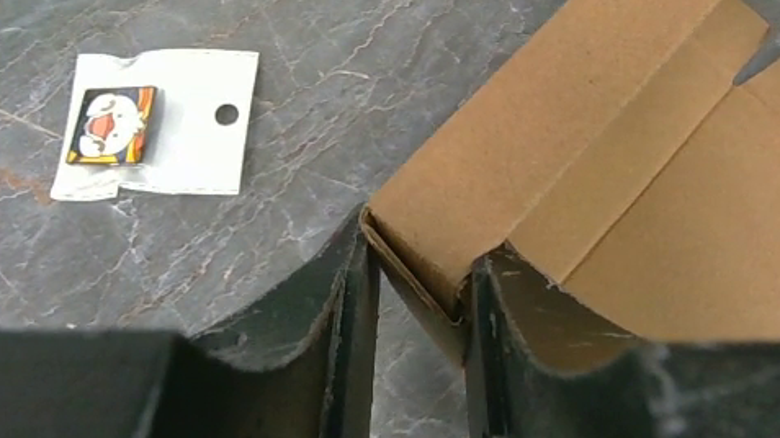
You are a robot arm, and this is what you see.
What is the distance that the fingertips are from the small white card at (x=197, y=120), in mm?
98 mm

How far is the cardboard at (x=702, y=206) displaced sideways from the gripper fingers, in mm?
Right: 84 mm

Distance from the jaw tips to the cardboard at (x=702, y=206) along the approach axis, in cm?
2.6 cm

